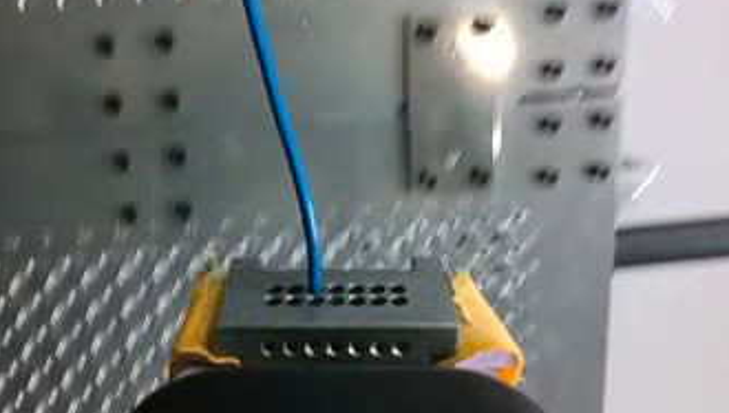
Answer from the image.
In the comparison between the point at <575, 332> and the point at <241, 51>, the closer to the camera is the point at <241, 51>.
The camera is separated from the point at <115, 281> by 37.9 cm.
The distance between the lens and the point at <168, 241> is 37.6 cm.
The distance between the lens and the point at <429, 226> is 39.5 cm.
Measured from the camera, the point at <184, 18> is 34.5 cm away.
